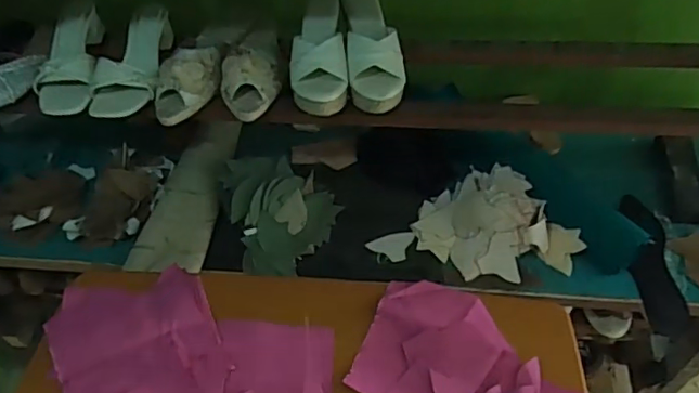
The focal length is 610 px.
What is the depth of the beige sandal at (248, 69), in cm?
94.6
